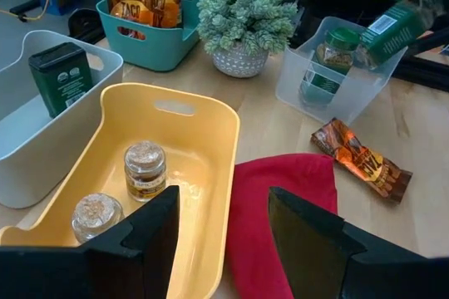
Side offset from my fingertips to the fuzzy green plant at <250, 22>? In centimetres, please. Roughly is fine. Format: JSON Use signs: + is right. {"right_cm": 7}
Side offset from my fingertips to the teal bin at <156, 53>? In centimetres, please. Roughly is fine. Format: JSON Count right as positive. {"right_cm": -6}
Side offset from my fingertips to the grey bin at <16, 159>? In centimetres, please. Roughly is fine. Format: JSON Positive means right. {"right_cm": -15}
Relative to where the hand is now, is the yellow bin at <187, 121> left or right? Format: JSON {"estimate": "left"}
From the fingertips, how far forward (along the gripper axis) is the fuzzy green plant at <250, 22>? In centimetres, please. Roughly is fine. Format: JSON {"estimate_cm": 32}
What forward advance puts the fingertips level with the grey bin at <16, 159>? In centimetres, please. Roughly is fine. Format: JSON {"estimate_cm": 10}
